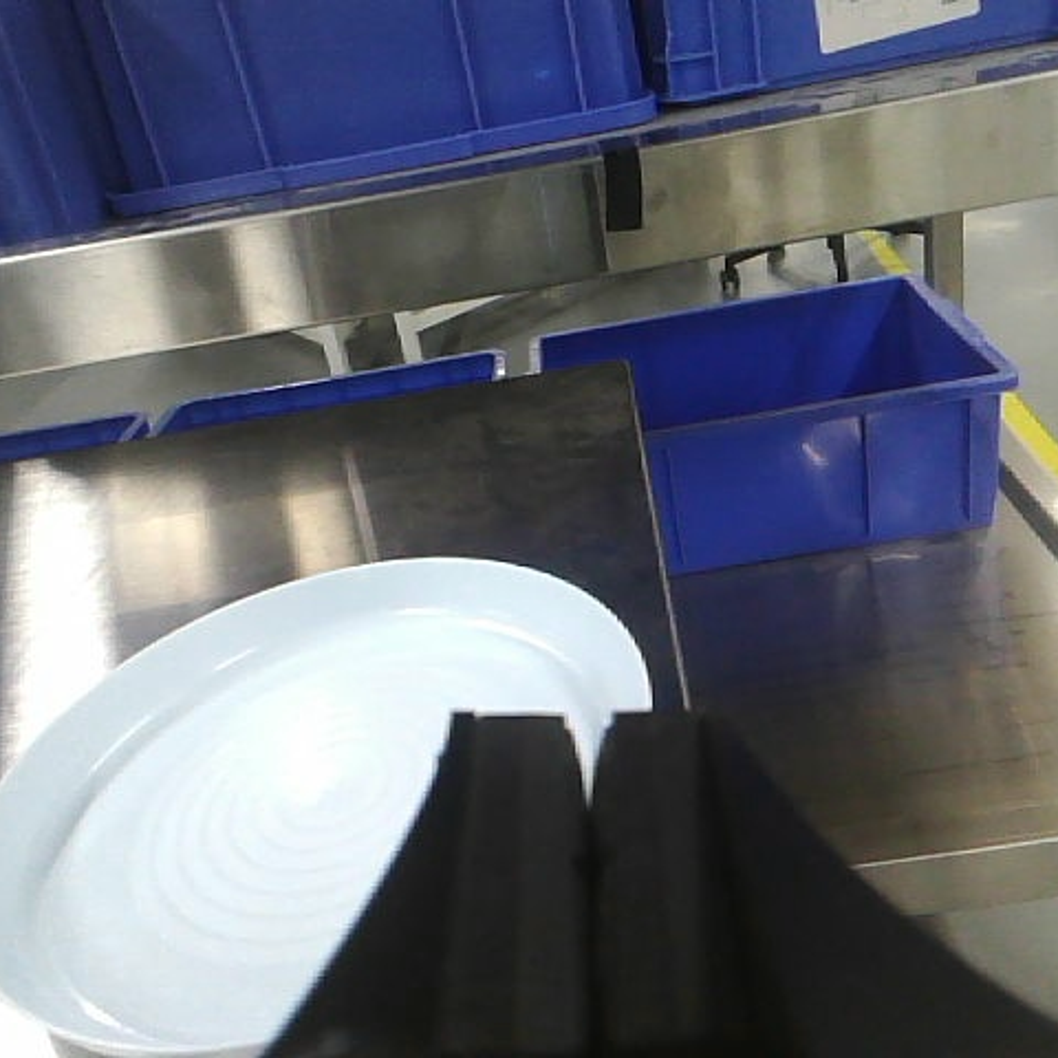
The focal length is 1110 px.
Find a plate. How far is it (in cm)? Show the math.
Location: (177, 854)
Opposite edges: (14, 1005), (534, 572)
Apparent span = √((534 - 14)² + (1005 - 572)²) = 677 px
Real span ≈ 18.0 cm
Depth = focal length · real span / apparent span = 1110 · 18.0 / 677 = 29.5 cm
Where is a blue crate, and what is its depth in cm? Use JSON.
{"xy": [814, 419], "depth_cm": 105.6}
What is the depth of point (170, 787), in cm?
32.7
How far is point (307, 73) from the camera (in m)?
0.704
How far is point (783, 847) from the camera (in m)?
0.091
